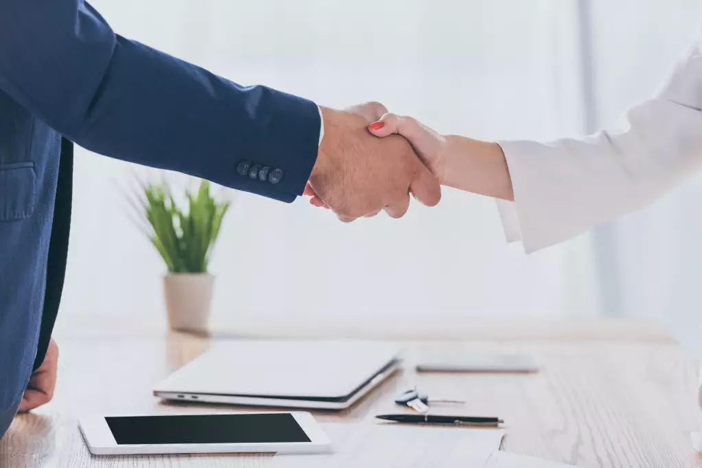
Q1. What depth would a depth sensor at the camera report for the potted plant in meters? Format: JSON
A1. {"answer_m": 1.92}

Q2. How far apart are the white tablet at pixel (204, 434) and the black pen at pixel (441, 419) in real space, point to point in meters? Format: JSON
A2. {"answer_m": 0.25}

Q3. Tell me the distance from the viewpoint to the white tablet at pixel (204, 434). (in meters) Format: JSON
A3. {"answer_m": 1.26}

Q4. From the camera's viewpoint, is the spot at pixel (22, 75) closer in than the white ceramic pot? Format: JSON
A4. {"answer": true}

